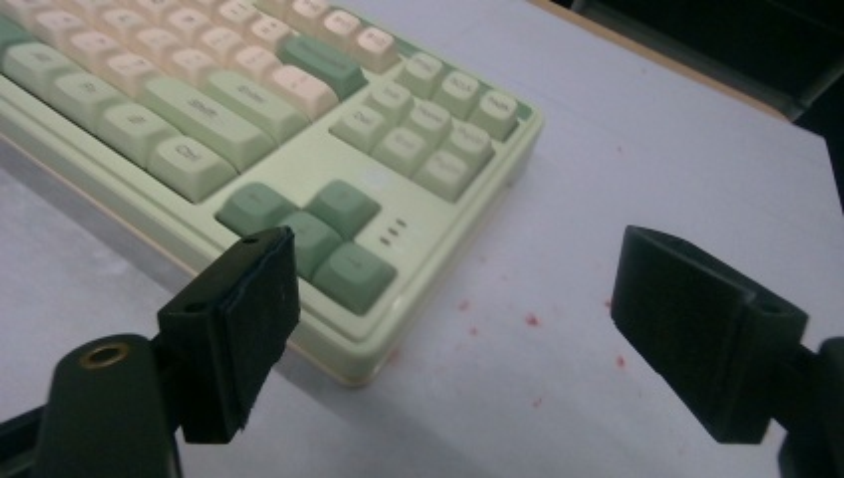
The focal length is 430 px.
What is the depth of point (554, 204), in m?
0.22
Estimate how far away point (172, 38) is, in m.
0.17
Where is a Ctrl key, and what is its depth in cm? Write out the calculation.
Pixel: (186, 164)
Endpoints: (157, 146), (218, 187)
Span in the image = √((218 - 157)² + (187 - 146)²) = 73 px
True span ≈ 2.3 cm
Depth = focal length × true span / span in the image = 430 × 2.3 / 73 = 13.5 cm
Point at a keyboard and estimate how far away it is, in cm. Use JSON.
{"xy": [235, 118], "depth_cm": 15.5}
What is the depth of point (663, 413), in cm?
15.6
